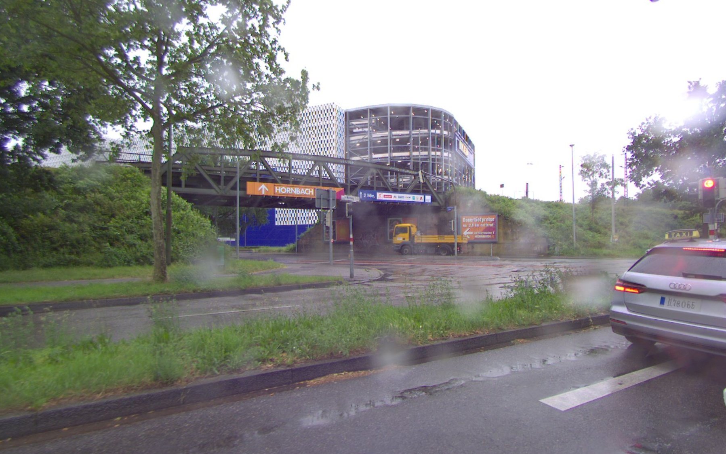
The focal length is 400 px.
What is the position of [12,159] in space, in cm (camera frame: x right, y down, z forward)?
(-1770, -328, 1992)

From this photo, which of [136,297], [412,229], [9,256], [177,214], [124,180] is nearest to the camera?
[136,297]

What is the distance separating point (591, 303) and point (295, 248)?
44938mm

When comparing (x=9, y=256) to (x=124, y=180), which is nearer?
(x=9, y=256)

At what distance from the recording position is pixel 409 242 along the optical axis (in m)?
37.8

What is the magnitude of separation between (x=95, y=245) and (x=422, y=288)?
20823 millimetres

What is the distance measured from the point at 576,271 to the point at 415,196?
32305 mm

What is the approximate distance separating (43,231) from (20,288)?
12080mm

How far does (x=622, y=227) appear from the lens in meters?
48.7

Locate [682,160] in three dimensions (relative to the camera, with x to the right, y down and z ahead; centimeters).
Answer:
(4091, -815, 5157)

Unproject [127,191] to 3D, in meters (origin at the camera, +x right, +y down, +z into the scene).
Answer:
(-15.32, -2.25, 25.66)

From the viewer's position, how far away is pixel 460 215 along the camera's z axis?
41952 millimetres

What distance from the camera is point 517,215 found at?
40.2m

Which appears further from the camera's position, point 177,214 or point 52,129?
point 177,214

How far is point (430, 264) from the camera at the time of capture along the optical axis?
23.8 meters

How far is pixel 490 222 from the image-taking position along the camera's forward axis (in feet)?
134

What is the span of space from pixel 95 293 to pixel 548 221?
42.3m

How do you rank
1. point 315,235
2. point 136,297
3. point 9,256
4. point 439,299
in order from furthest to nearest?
point 315,235 > point 9,256 > point 136,297 > point 439,299

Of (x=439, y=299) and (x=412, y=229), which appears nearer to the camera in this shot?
(x=439, y=299)

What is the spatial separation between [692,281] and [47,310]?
11.9 meters

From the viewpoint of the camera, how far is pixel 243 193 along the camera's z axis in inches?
1292

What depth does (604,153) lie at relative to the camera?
47764 millimetres

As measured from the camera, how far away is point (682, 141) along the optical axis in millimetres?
52615
